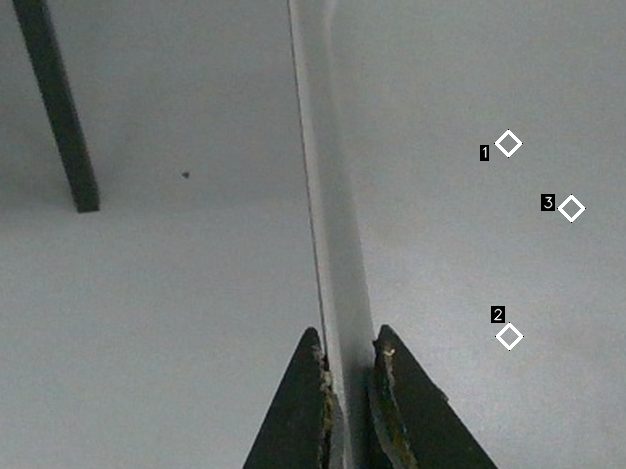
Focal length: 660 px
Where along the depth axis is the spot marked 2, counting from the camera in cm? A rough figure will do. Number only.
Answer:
11
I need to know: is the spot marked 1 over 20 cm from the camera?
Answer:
nope
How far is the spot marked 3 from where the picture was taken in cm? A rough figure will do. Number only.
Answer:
12
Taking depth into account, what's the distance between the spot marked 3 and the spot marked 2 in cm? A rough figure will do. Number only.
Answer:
3
